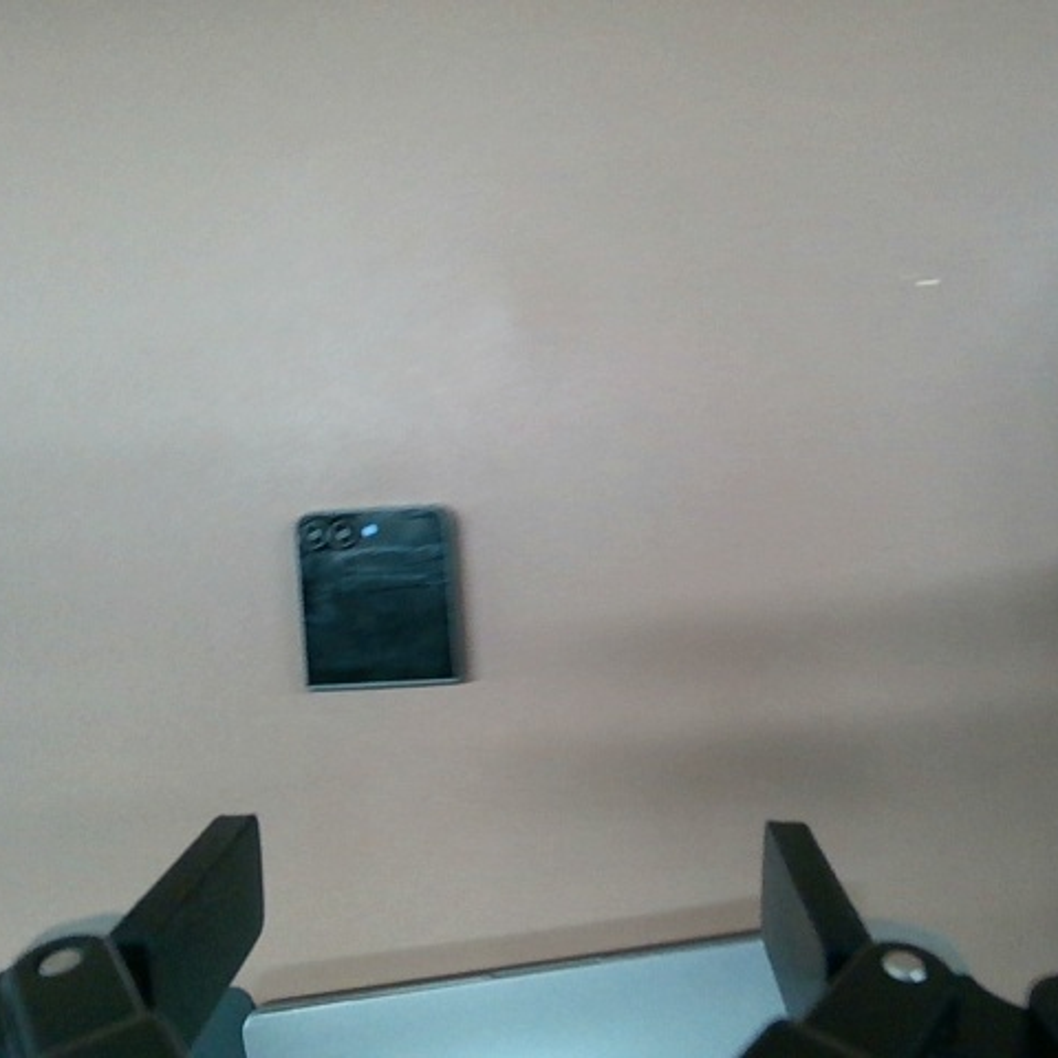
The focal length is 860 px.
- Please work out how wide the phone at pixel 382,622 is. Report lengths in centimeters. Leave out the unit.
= 7.4
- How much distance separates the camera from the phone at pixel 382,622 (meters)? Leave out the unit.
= 0.404
